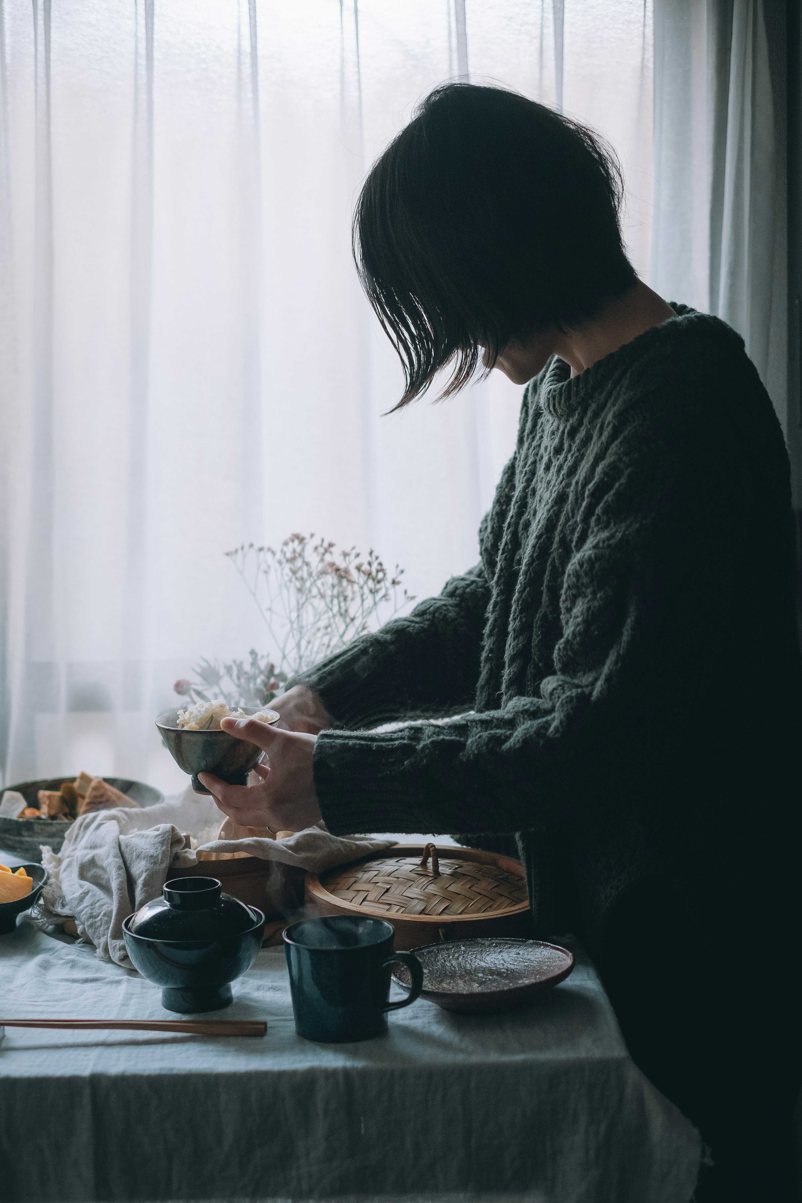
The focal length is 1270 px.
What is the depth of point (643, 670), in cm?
90.9
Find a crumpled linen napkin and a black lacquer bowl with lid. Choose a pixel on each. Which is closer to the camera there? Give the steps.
Crumpled linen napkin: at (147, 860), depth ≈ 114.0 cm
Black lacquer bowl with lid: at (194, 943), depth ≈ 96.1 cm
Comparison: 96.1 < 114.0
Closer to the camera: black lacquer bowl with lid
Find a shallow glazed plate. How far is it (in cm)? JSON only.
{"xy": [487, 972], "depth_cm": 99.8}
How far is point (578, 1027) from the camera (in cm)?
96.5
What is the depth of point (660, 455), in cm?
92.5
